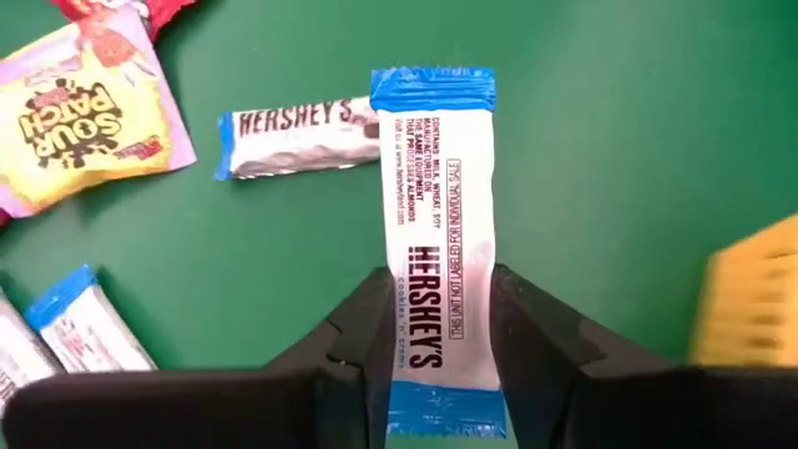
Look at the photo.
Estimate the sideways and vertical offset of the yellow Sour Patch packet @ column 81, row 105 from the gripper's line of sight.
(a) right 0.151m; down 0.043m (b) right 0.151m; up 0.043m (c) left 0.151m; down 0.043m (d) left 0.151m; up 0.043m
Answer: d
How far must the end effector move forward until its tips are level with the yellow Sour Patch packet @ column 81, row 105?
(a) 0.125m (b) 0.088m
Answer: b
